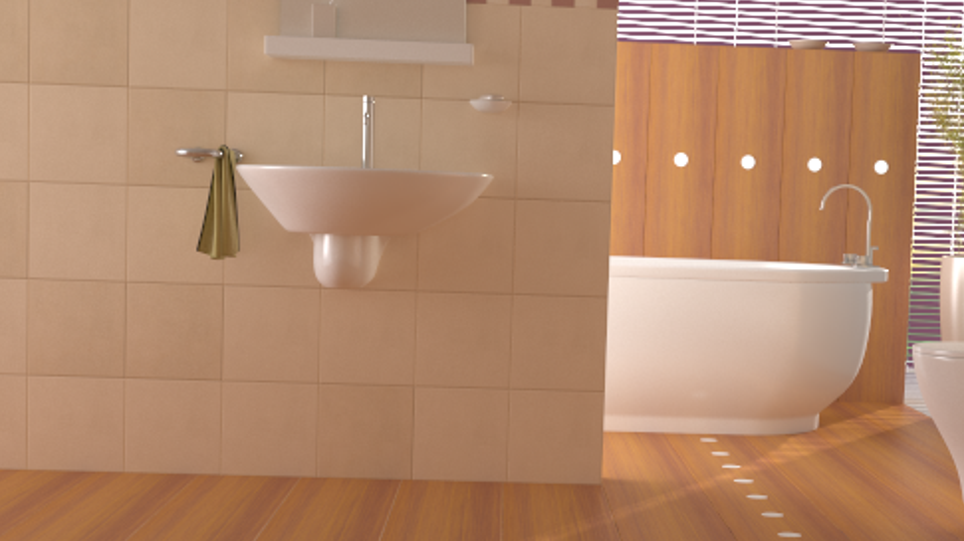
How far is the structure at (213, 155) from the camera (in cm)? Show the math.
Edges: (175, 151), (243, 157)
Actual size ≈ 18.0 cm
Size in pixels = √((243 − 175)² + (157 − 151)²) = 68 px
Focal length ≈ 1760 px
Depth = focal length × actual size / size in pixels = 1760 × 18.0 / 68 = 465.9 cm
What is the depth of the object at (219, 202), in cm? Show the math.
Edges: (232, 151), (210, 258)
Actual size ≈ 29.2 cm
Size in pixels = √((232 − 210)² + (258 − 151)²) = 109 px
Depth = focal length × actual size / size in pixels = 1760 × 29.2 / 109 = 471.5 cm
